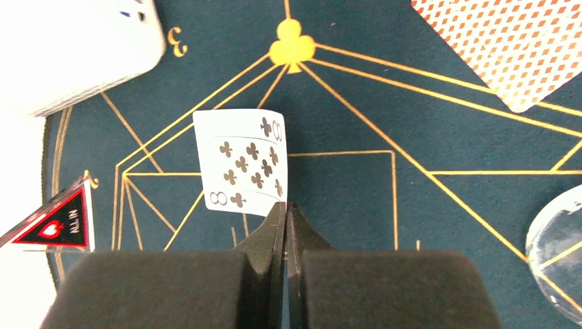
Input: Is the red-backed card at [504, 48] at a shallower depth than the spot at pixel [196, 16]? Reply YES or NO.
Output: YES
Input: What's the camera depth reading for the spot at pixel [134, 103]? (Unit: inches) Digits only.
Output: 7.8
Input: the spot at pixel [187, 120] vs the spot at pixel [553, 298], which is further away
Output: spot at pixel [187, 120]
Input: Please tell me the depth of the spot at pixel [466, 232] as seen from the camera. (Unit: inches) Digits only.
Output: 5.2
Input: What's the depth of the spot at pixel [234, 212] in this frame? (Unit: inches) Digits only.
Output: 7.2
